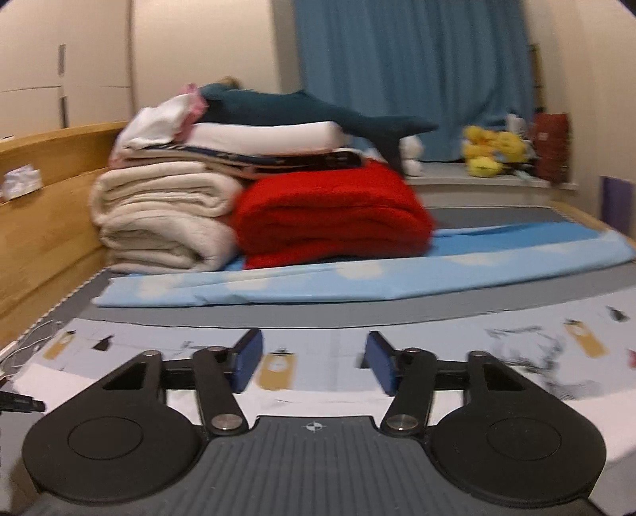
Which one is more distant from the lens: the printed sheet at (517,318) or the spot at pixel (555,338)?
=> The printed sheet at (517,318), by depth.
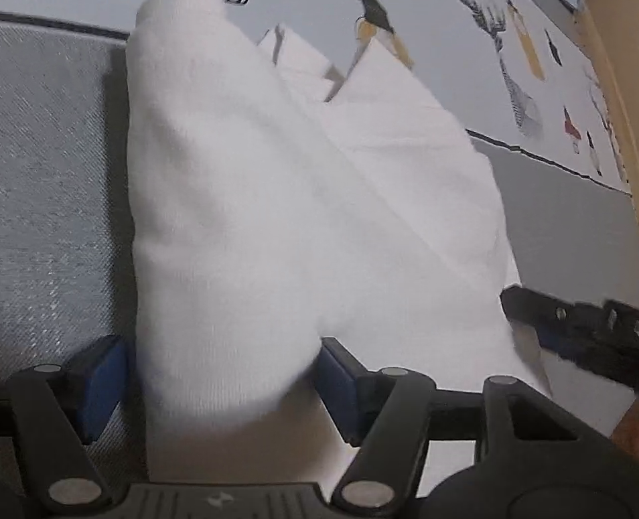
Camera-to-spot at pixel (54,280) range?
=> Depth: 14.2 cm.
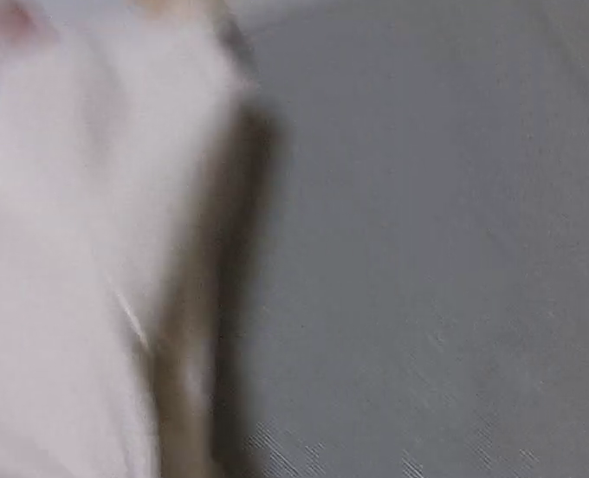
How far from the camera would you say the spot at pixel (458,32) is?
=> I'd say 30.2 cm.
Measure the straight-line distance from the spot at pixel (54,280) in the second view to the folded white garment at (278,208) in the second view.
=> Roughly 7.6 cm in a straight line.
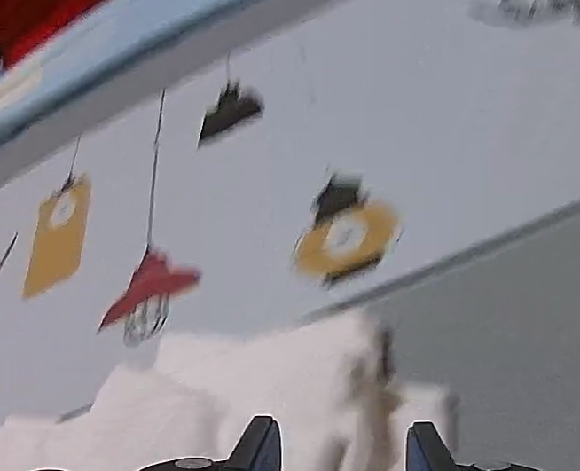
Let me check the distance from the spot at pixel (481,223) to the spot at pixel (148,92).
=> Around 39.9 cm, point to point.
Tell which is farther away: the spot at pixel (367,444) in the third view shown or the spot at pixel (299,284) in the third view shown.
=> The spot at pixel (299,284) in the third view shown, it's more distant.
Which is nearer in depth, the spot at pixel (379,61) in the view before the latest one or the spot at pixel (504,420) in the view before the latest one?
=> The spot at pixel (504,420) in the view before the latest one, by the look of it.
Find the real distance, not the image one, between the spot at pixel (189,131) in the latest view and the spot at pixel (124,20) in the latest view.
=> That's roughly 28.4 cm.
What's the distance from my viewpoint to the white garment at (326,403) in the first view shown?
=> It's 41.9 cm away.
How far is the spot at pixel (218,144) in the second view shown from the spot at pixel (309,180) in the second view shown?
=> Approximately 3.8 cm.
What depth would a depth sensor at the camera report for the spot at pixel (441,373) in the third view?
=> Maybe 23.0 cm.
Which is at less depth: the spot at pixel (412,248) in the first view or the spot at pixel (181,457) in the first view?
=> Looks like the spot at pixel (181,457) in the first view.
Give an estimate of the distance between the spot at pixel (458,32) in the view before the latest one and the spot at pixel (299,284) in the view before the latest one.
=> roughly 15.0 cm
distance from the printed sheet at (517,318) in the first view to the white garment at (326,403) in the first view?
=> I get 43.1 cm.
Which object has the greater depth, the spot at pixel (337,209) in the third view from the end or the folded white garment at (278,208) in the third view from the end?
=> The spot at pixel (337,209) in the third view from the end is further away.
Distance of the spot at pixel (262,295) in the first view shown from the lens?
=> Depth: 72.1 cm.
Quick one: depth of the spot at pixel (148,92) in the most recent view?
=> The camera is 62.7 cm from the spot at pixel (148,92) in the most recent view.
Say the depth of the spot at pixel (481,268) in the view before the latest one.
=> Maybe 24.5 cm.
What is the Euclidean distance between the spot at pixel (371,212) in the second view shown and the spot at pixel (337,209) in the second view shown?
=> It's about 1.8 cm.
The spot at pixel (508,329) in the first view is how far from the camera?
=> Depth: 49.2 cm.
